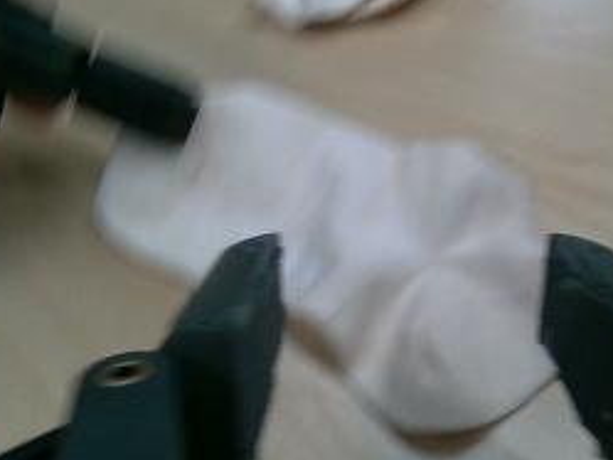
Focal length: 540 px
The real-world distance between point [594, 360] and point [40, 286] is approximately 18.9 cm.
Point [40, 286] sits 20.4 cm from the camera.
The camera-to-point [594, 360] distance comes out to 7.3 cm.
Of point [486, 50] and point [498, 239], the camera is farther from point [486, 50].
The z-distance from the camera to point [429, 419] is 13.6 cm.
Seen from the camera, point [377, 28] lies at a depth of 28.1 cm.
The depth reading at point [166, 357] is 6.9 cm.
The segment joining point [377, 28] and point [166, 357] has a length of 25.1 cm.
